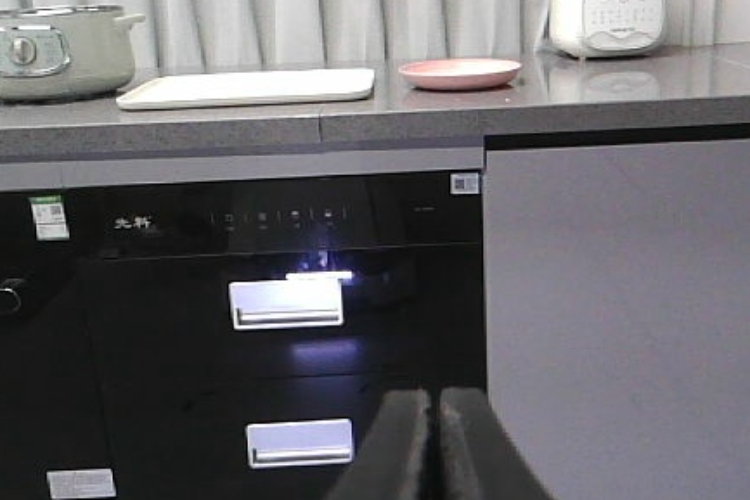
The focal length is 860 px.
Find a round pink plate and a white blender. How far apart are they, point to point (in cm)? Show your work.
Round pink plate: at (439, 75), depth ≈ 129.2 cm
White blender: at (607, 6), depth ≈ 153.5 cm
Gap in the image plane ≈ 34.6 cm
Depth gap = 153.5 - 129.2 = 24.3 cm
Total distance = √(gap in the image plane² + depth gap²) = √(34.6² + 24.3²) = 42.3 cm
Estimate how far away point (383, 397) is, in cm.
132.2
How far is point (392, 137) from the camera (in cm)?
117.4
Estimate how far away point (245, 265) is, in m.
1.247
